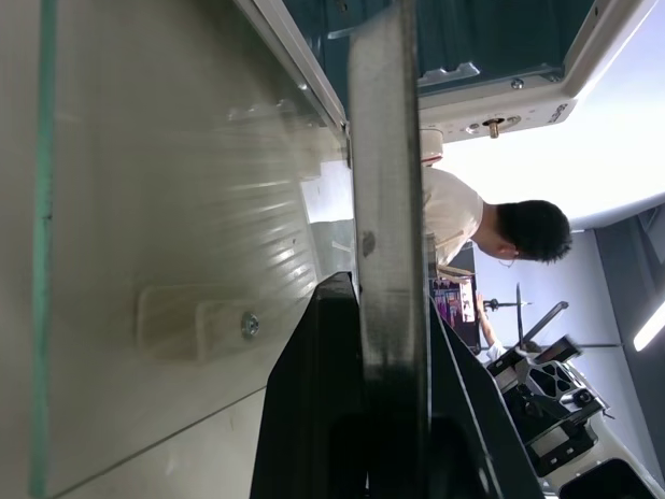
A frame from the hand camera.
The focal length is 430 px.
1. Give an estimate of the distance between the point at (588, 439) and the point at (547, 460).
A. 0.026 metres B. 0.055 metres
A
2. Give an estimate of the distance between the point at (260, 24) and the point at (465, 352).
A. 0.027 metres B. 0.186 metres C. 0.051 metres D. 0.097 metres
B
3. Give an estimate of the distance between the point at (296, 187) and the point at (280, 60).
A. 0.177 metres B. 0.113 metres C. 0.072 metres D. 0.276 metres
C
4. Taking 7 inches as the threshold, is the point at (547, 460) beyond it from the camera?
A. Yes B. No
A
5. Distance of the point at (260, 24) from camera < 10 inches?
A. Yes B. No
A
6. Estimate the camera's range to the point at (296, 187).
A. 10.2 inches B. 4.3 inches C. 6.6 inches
A
